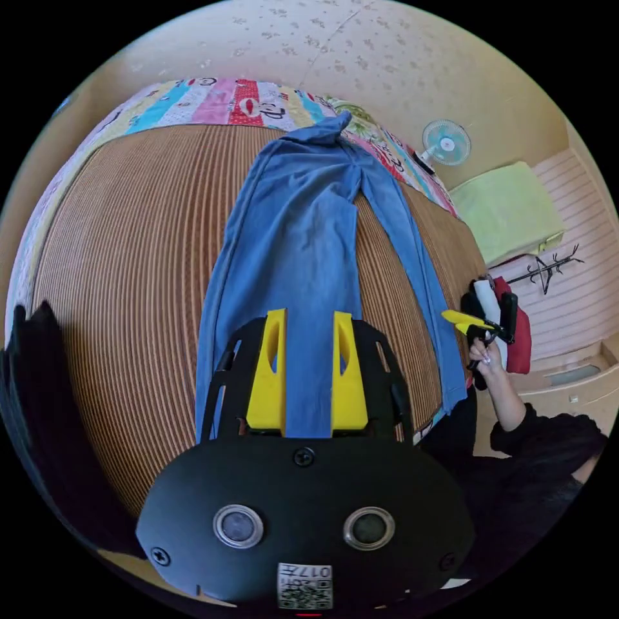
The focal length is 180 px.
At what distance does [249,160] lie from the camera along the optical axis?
0.268 meters

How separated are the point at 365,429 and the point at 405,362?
292 millimetres

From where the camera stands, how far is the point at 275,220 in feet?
0.797

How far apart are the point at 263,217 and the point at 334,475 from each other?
0.945 ft

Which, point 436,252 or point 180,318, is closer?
point 180,318

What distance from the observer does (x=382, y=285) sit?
1.079 feet

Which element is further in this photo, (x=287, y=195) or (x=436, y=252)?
(x=436, y=252)

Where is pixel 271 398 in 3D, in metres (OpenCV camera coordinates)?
(-0.016, 0.033, 0.070)

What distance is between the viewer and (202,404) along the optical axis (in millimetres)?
161

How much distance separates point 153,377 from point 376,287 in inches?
14.06

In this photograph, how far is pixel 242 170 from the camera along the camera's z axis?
256 millimetres

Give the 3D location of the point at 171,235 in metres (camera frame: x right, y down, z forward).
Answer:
(-0.185, -0.107, 0.185)

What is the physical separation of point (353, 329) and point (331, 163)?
1.430 ft

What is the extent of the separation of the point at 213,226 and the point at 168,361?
0.593ft

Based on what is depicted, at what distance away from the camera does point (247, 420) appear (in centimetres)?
6.2

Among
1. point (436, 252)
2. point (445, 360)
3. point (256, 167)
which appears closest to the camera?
point (256, 167)

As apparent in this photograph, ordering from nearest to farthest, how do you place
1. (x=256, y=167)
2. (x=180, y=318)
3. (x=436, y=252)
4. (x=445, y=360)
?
(x=180, y=318) → (x=256, y=167) → (x=445, y=360) → (x=436, y=252)

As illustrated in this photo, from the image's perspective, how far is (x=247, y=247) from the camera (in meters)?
0.223

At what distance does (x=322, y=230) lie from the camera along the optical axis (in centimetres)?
28.1

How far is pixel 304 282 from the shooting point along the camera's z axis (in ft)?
0.810

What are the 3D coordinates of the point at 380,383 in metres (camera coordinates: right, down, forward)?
(0.031, 0.030, 0.076)

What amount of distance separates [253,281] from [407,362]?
29.6 cm
